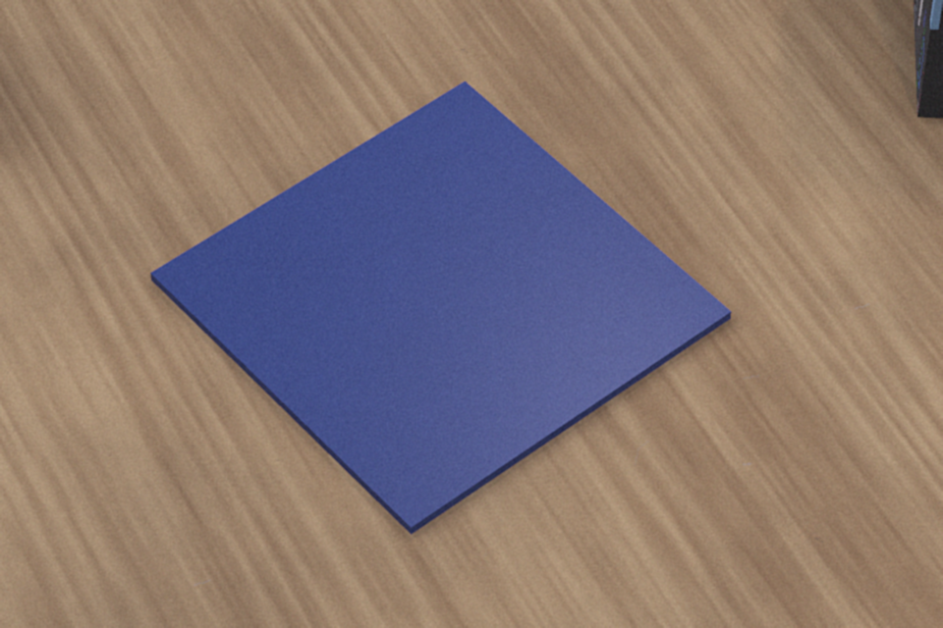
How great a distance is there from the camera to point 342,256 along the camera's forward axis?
878 millimetres

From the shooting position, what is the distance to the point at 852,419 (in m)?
0.848

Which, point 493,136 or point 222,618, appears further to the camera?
point 493,136

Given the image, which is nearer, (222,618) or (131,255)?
(222,618)

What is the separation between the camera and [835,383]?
0.855 meters

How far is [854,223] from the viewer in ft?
2.917

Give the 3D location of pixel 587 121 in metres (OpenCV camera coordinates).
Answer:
(0.031, -0.052, 0.912)

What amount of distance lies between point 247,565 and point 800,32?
0.755 ft

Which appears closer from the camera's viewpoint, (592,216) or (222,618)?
(222,618)

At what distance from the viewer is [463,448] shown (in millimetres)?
838

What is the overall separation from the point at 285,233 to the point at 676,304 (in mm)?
104

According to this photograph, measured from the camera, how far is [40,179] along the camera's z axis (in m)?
0.899

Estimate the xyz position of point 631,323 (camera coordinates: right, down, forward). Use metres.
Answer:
(0.041, 0.002, 0.864)

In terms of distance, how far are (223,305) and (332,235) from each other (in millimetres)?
36

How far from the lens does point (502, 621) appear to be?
80.9 centimetres

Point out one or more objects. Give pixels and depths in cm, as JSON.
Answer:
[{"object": "tile", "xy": [439, 303], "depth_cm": 86.8}]

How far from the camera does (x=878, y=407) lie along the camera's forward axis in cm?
85.0
